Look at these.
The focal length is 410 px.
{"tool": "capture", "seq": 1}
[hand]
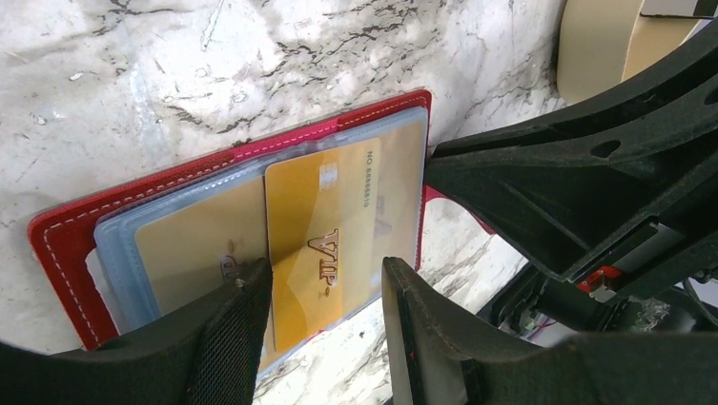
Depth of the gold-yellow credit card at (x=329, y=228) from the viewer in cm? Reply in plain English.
The picture puts the gold-yellow credit card at (x=329, y=228) at a depth of 16.7cm.
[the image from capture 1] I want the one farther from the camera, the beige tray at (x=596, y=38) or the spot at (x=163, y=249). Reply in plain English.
Out of the beige tray at (x=596, y=38) and the spot at (x=163, y=249), the one further from the camera is the beige tray at (x=596, y=38).
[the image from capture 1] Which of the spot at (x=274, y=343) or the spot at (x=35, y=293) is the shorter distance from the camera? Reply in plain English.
Between the spot at (x=274, y=343) and the spot at (x=35, y=293), the lens is nearest to the spot at (x=35, y=293).
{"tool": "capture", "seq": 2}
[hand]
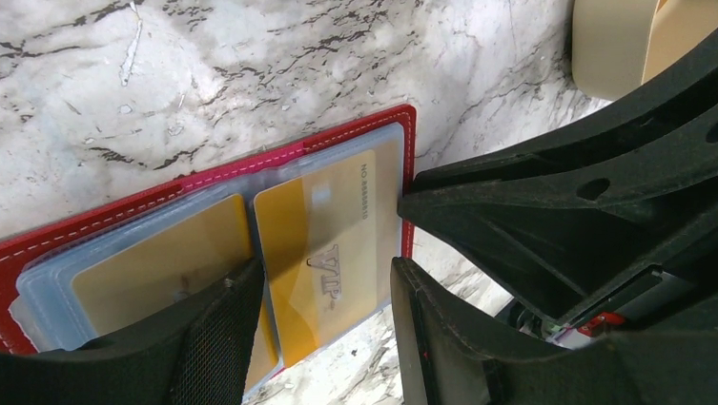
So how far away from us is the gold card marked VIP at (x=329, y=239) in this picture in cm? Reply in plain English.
The gold card marked VIP at (x=329, y=239) lies at roughly 16.6cm from the camera.
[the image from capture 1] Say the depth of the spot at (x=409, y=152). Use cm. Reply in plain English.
The depth of the spot at (x=409, y=152) is 18.9cm.
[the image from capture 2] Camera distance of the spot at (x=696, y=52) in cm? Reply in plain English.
The picture puts the spot at (x=696, y=52) at a depth of 12.9cm.
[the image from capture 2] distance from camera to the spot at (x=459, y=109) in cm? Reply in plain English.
The estimated depth of the spot at (x=459, y=109) from the camera is 20.4cm.
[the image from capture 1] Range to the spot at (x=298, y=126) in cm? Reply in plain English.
The depth at the spot at (x=298, y=126) is 14.8cm.
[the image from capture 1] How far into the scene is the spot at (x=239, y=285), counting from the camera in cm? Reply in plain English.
Measured from the camera, the spot at (x=239, y=285) is 10.9cm away.
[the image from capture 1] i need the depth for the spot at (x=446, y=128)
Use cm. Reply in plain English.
The range from the camera to the spot at (x=446, y=128) is 21.7cm.
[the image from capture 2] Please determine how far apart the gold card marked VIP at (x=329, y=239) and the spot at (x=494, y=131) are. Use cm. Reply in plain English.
The estimated distance from the spot at (x=494, y=131) to the gold card marked VIP at (x=329, y=239) is 12.2cm.
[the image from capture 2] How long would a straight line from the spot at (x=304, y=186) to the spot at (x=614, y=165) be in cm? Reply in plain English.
Taking depth into account, the spot at (x=304, y=186) and the spot at (x=614, y=165) are 9.8cm apart.
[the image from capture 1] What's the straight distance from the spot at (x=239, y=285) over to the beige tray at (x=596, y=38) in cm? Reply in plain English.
The distance from the spot at (x=239, y=285) to the beige tray at (x=596, y=38) is 24.9cm.
